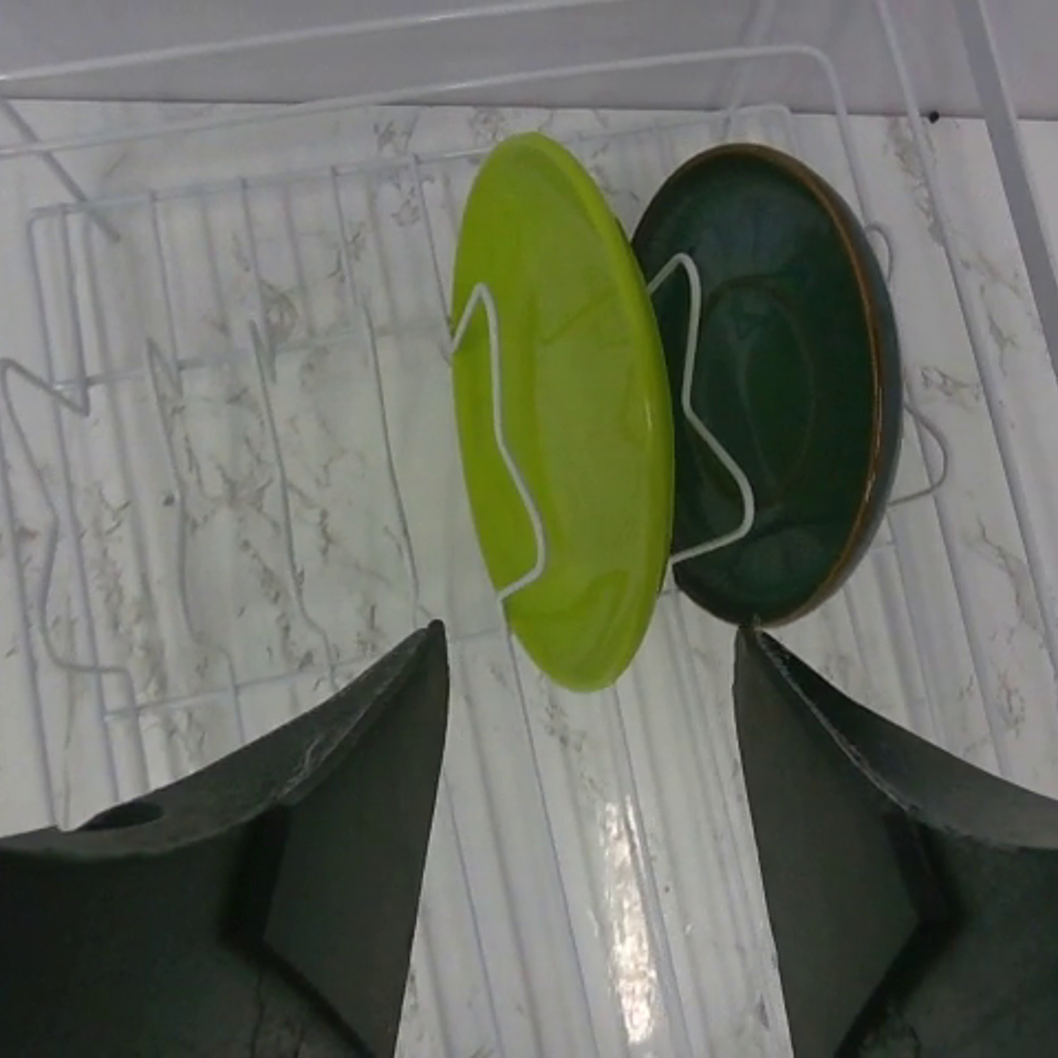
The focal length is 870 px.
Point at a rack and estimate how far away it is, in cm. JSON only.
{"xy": [188, 441], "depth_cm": 30.7}
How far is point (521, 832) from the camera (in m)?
0.304
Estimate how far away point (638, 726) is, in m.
0.312
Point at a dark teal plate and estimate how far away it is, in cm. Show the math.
Location: (781, 397)
Edge pixels: (749, 144), (805, 612)
Span in the image = √((805 - 749)² + (612 - 144)²) = 471 px
True span ≈ 12.6 cm
Distance = focal length × true span / span in the image = 870 × 12.6 / 471 = 23.3 cm
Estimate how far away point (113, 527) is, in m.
0.301
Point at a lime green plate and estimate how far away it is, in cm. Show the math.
Location: (563, 422)
Edge pixels: (542, 136), (585, 690)
Span in the image = √((585 - 542)² + (690 - 136)²) = 556 px
True span ≈ 13.8 cm
Distance = focal length × true span / span in the image = 870 × 13.8 / 556 = 21.6 cm
